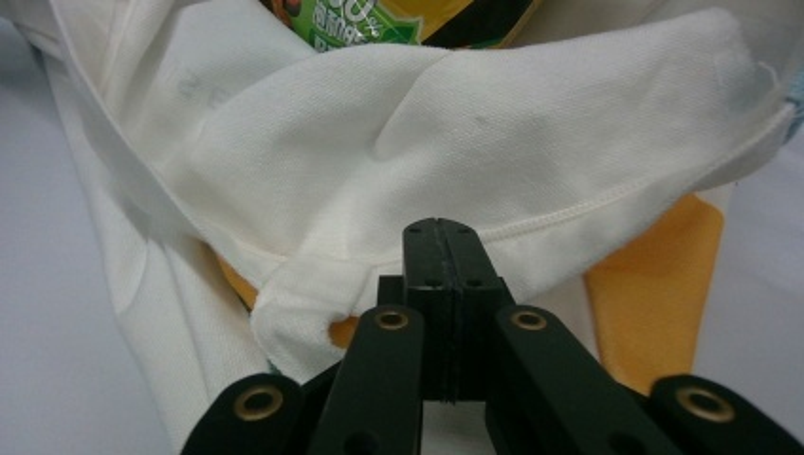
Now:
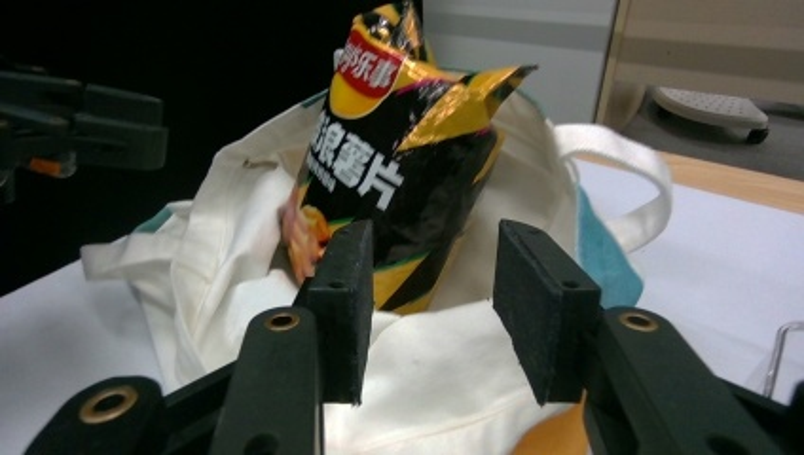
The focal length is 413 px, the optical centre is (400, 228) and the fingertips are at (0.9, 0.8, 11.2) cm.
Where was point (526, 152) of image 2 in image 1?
out of view
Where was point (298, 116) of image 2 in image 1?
out of view
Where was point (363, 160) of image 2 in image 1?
out of view
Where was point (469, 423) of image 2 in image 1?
[552, 224]
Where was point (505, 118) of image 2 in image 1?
out of view
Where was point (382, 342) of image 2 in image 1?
[420, 89]
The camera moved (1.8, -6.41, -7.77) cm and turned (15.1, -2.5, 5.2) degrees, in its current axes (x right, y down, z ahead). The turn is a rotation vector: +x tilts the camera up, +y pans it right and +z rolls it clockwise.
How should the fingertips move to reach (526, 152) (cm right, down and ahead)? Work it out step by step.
In image 1: out of view, so can't triangulate
Depth ≈ 25.5 cm
Right of the camera = (x − centre x) × depth ÷ focal length = (526 − 400) × 25.5 ÷ 413 = 7.8 cm
Down from the camera = (y − centre y) × depth ÷ focal length = (152 − 228) × 25.5 ÷ 413 = -4.7 cm
From the fingertips = (right, down, depth) − fingertips = (7.8, -4.7, 25.5) − (0.9, 0.8, 11.2) = (6.9, -5.5, 14.3) cm
Between the fingers? no
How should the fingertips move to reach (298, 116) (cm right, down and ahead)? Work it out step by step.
In image 1: out of view, so can't triangulate
Depth ≈ 30.9 cm
Right of the camera = (x − centre x) × depth ÷ focal length = (298 − 400) × 30.9 ÷ 413 = -7.6 cm
Down from the camera = (y − centre y) × depth ÷ focal length = (116 − 228) × 30.9 ÷ 413 = -8.4 cm
From the fingertips = (right, down, depth) − fingertips = (-7.6, -8.4, 30.9) − (0.9, 0.8, 11.2) = (-8.5, -9.2, 19.7) cm
Between the fingers? no
